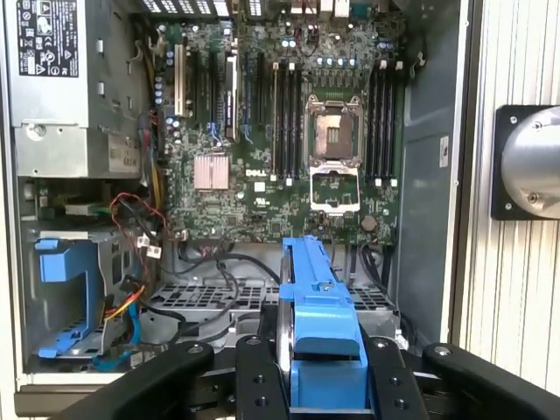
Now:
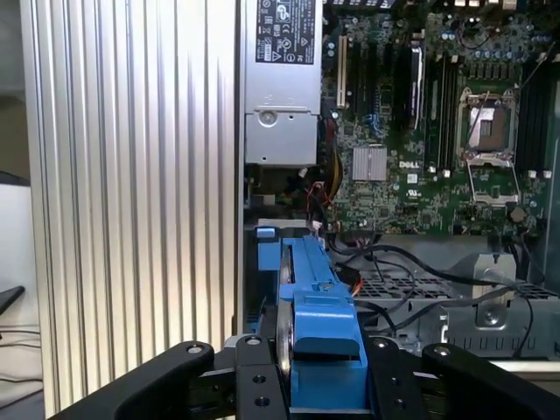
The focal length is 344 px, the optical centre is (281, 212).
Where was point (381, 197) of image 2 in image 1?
[228, 205]
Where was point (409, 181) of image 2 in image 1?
[256, 189]
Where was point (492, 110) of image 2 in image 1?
[338, 118]
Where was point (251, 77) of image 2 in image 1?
[15, 90]
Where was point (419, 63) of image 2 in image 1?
[234, 72]
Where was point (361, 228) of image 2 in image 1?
[209, 237]
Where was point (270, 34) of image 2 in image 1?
[33, 47]
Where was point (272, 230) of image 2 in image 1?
[55, 242]
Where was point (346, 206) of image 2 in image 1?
[194, 214]
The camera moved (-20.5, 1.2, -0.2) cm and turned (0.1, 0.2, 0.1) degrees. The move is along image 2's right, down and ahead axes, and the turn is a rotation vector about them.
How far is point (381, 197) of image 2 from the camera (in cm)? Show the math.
Same point in image 1: (228, 205)
Lens distortion: small
Corrected for the turn = (228, 205) rotated by (-0.1, -0.2, -0.1) degrees = (227, 206)
Disparity in x = 227 - 381 = -154 px
Pixels from centre = 227 - 281 = -54 px
Depth = (focal length * move right - pixels from centre * move ahead) / disparity = (344 * (-20.5) - (-54) * (-0.2)) / (-154) = (-7052 - 10.8) / (-154) = -7062.8 / (-154) = 45.9 cm
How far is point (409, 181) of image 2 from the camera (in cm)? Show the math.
Same point in image 1: (256, 189)
Lens distortion: small
Corrected for the turn = (256, 189) rotated by (-0.1, -0.2, -0.1) degrees = (255, 190)
Disparity in x = 255 - 409 = -154 px
Pixels from centre = 255 - 281 = -26 px
Depth = (focal length * move right - pixels from centre * move ahead) / disparity = (344 * (-20.5) - (-26) * (-0.2)) / (-154) = (-7052 - 5.2) / (-154) = -7057.2 / (-154) = 45.8 cm
